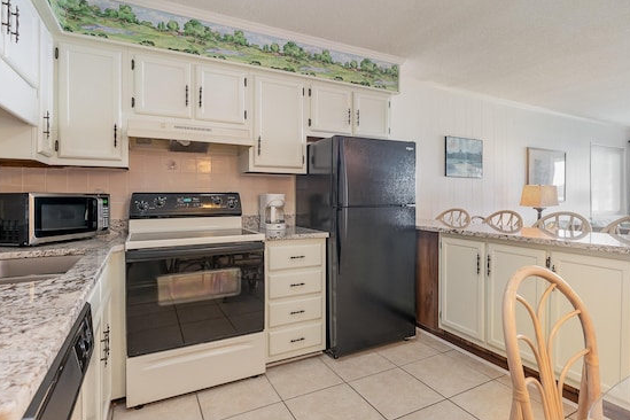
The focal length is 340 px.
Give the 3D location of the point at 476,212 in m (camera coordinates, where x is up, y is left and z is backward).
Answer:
(-0.03, -2.04, -4.29)

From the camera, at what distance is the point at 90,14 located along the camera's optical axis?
6.94 ft

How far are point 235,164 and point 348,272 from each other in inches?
49.5

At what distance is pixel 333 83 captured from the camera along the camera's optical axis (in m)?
2.86

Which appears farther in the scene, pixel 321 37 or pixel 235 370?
pixel 321 37

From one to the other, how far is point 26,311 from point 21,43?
1373 millimetres

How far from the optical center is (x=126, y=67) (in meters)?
2.23

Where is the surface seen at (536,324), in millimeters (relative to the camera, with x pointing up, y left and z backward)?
(-312, -608, -940)

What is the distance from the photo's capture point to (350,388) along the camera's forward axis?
2.14 meters

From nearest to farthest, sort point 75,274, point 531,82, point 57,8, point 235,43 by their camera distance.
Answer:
point 75,274
point 57,8
point 235,43
point 531,82

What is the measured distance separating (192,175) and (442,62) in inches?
99.6

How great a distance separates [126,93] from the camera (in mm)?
2237

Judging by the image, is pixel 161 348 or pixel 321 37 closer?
pixel 161 348

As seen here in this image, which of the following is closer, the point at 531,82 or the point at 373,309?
the point at 373,309

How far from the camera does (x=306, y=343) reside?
8.15 feet

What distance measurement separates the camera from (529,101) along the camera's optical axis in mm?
4490

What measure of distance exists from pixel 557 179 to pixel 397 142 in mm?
3858

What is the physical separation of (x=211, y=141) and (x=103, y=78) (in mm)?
765

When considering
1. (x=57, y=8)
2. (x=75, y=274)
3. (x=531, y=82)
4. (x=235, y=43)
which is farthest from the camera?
(x=531, y=82)

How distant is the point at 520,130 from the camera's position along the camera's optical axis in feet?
15.2

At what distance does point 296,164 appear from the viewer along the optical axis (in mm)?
2751

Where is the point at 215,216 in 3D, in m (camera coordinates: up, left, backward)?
(-0.04, 0.75, -2.63)

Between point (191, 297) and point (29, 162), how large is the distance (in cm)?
124
